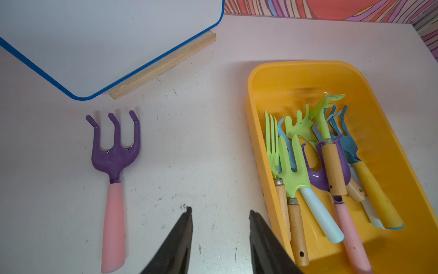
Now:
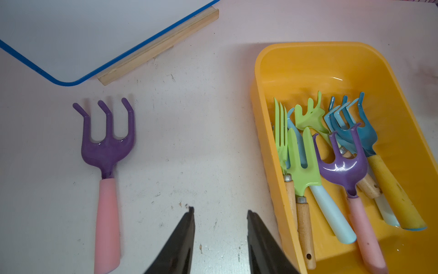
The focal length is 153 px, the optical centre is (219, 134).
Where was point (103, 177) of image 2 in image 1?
[111, 182]
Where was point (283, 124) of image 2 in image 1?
[274, 133]
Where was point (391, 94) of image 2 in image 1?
[370, 106]
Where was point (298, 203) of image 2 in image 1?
[290, 204]
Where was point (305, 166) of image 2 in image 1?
[295, 170]
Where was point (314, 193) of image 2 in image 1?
[304, 195]
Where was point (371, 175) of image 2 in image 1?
[355, 180]
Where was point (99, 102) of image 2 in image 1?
[109, 114]
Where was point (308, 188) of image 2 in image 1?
[299, 190]
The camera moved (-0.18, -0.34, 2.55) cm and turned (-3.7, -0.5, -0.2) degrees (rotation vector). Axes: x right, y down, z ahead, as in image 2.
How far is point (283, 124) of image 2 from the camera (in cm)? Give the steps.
Same point in image 1: (274, 133)
Lens distortion: small
With the camera's turn undone = (274, 133) rotated by (3.7, 0.5, 0.2) degrees = (276, 123)
Disparity in x = 276 - 283 = -7 px, too small to triangulate
Depth: about 25.6 cm
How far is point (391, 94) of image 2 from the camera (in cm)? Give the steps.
Same point in image 1: (370, 106)
Lens distortion: small
With the camera's turn undone = (370, 106) rotated by (3.7, 0.5, 0.2) degrees = (375, 96)
Disparity in x = 375 - 391 = -16 px
Pixels from centre = 375 - 219 = 156 px
Depth = (focal length * move right - pixels from centre * move ahead) / disparity = (153 * (-0.18) - 156 * 2.55) / (-16) = (-27.54 - 397.8) / (-16) = -425.34 / (-16) = 26.6 cm
